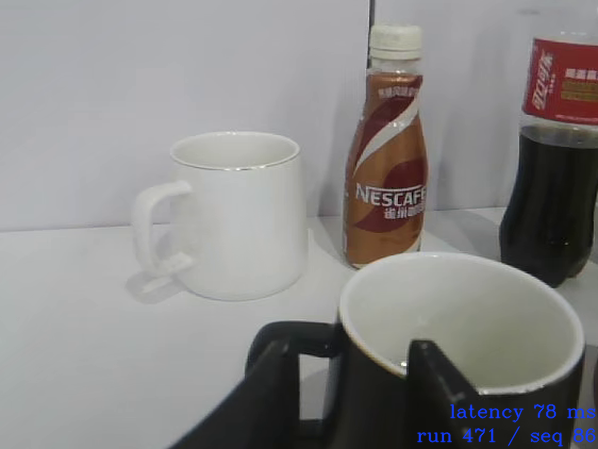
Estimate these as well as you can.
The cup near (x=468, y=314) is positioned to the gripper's right.
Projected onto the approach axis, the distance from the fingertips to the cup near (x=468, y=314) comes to 3.3 in.
